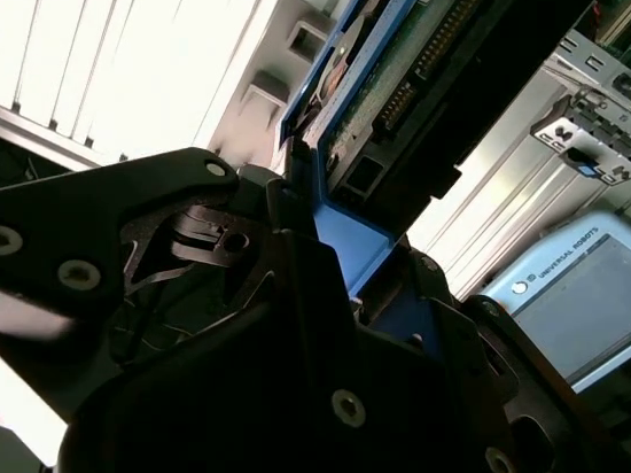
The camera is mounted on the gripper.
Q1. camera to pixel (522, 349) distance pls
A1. about 11.5 cm

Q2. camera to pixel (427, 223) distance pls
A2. about 53.5 cm

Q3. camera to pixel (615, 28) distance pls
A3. about 39.7 cm

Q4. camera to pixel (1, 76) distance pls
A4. about 43.7 cm

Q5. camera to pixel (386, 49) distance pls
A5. about 14.1 cm

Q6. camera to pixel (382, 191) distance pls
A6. about 12.5 cm

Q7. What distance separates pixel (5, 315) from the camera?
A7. about 6.2 cm

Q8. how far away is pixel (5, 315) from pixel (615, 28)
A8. about 49.3 cm

